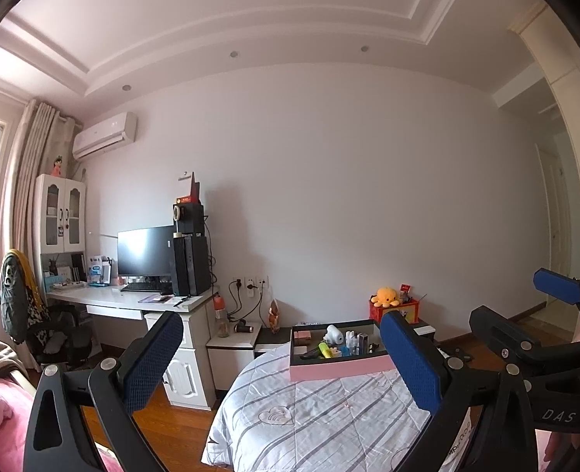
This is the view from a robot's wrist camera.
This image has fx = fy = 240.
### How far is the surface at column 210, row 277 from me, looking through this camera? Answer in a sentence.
The depth is 1.59 m.

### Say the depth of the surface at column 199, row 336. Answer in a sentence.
That's 1.21 m.

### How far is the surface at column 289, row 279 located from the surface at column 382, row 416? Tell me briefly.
Around 1.33 m, point to point.

